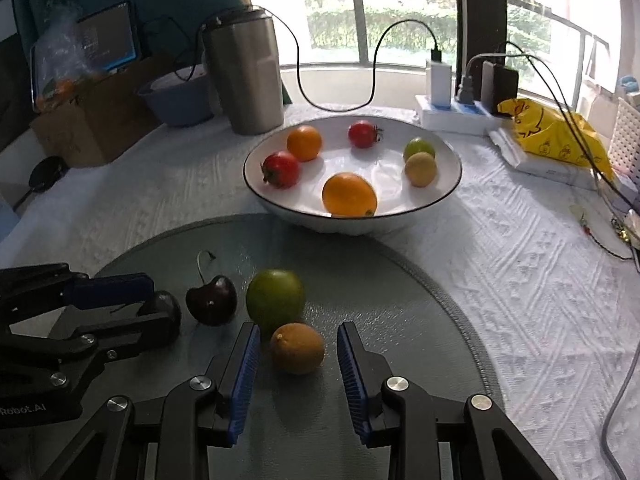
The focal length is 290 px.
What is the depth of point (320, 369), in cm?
13.3
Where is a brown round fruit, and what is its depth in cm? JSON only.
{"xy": [297, 345], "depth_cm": 11.8}
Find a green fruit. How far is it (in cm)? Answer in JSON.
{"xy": [274, 296], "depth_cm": 13.6}
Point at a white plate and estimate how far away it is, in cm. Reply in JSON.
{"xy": [379, 165], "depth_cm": 24.2}
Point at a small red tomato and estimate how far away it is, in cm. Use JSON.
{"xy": [282, 169], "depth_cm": 21.6}
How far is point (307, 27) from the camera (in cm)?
144.0
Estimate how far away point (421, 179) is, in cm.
19.8
